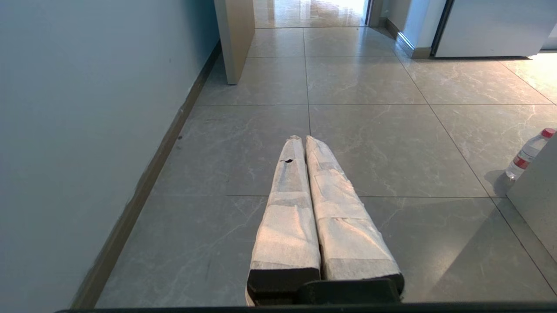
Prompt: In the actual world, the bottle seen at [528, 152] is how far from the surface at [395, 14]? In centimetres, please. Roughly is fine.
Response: 158 centimetres.

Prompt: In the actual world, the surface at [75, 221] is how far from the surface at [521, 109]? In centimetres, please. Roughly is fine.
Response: 186 centimetres.

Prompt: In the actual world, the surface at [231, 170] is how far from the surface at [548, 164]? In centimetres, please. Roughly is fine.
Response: 100 centimetres.

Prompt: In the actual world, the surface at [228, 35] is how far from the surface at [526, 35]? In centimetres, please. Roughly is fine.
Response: 177 centimetres.

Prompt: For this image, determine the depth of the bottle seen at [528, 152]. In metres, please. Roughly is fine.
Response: 0.93 metres.

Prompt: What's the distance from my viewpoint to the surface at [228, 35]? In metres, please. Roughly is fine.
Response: 1.42 metres.

